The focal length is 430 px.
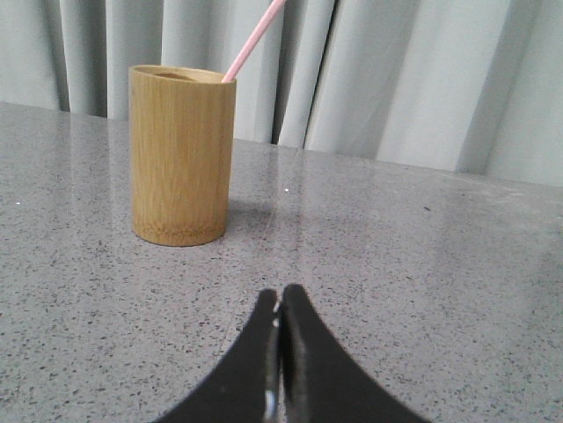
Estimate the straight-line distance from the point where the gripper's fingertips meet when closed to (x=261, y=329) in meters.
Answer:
0.028

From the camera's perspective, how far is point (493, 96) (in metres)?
0.638

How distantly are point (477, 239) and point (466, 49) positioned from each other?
316mm

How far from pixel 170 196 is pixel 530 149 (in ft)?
1.899

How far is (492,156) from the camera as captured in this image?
2.261 feet

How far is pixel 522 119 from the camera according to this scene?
25.82 inches

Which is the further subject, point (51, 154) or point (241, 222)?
point (51, 154)

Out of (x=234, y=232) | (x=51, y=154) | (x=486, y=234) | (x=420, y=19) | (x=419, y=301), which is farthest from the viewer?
(x=420, y=19)

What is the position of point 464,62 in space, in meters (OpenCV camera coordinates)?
(0.264, -0.198, 0.622)

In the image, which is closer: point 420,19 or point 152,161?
point 152,161

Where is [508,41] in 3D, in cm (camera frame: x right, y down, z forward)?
(32.0, -22.1, 60.7)

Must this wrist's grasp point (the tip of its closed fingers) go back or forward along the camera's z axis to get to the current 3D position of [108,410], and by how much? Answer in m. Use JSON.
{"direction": "forward", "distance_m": 0.081}

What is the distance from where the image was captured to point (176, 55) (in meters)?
0.661

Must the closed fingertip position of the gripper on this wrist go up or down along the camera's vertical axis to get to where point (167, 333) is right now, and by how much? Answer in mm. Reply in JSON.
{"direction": "down", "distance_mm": 44}

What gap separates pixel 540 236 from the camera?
465 mm

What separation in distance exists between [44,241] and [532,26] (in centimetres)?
66.4

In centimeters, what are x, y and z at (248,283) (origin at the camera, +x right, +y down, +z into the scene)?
(-2.1, 5.8, 30.8)

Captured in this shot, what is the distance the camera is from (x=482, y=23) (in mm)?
598

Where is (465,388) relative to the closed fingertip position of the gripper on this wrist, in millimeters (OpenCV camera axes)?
(99, 70, 123)

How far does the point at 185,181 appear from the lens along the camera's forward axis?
32.3 centimetres

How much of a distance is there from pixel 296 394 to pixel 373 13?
63.4 centimetres

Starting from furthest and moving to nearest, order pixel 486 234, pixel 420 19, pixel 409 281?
pixel 420 19 > pixel 486 234 > pixel 409 281

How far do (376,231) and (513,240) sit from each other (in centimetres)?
14.6

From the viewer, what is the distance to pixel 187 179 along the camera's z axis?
1.060 ft

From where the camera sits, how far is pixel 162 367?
226 mm

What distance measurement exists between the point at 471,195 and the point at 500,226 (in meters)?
0.097
